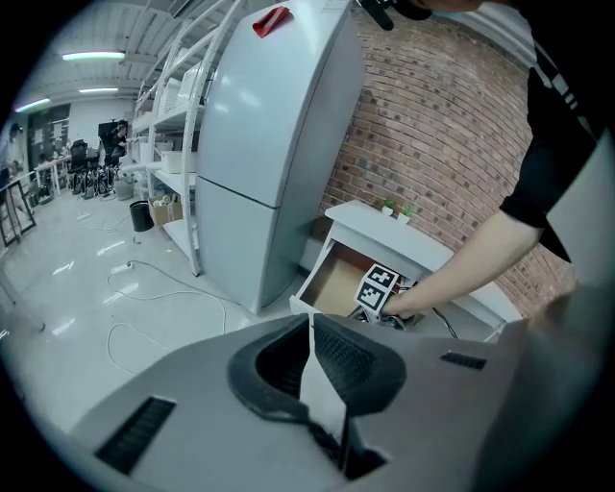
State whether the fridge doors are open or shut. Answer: The fridge doors are shut.
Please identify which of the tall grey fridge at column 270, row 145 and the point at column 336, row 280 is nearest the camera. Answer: The tall grey fridge
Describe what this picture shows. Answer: A fisheye view of an indoor workspace shows a person's arm reaching down by a white piece of furniture, near a fridge, metal shelving and a brick-patterned wall.
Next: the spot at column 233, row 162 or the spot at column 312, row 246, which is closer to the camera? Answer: The spot at column 233, row 162
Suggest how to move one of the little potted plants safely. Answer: Grip the pot gently, keeping it upright.
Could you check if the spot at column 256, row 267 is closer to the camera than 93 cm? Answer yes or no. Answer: Yes
